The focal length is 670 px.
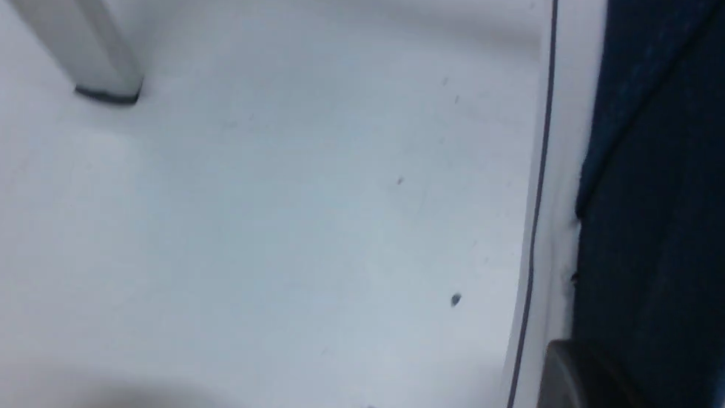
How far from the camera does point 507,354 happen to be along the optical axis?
235mm

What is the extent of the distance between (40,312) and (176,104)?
0.085 meters

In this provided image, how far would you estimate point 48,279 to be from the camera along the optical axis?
0.222 metres

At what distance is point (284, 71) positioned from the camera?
9.66 inches

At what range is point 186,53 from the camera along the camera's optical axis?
242mm

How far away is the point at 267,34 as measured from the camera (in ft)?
0.811

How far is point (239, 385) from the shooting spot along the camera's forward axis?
223 millimetres

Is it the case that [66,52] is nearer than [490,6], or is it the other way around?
[66,52]

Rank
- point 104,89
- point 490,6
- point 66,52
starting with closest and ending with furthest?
1. point 66,52
2. point 104,89
3. point 490,6

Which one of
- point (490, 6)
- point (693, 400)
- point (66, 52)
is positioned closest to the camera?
point (693, 400)

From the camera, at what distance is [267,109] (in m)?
0.242

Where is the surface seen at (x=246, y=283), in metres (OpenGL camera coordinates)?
(-0.040, -0.028, -0.229)

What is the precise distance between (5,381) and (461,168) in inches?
6.75

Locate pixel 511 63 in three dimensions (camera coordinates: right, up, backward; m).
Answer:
(0.056, 0.053, -0.256)

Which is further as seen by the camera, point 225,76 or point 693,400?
point 225,76

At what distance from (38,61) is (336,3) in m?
0.110

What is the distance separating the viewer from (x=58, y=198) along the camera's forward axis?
228 mm

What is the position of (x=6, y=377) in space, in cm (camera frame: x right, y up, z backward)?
(-11.7, -5.7, -21.5)

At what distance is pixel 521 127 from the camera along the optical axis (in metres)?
0.252

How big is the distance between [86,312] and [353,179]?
0.335ft

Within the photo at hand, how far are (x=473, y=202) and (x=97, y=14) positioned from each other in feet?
0.454

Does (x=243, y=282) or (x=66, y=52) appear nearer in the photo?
(x=66, y=52)
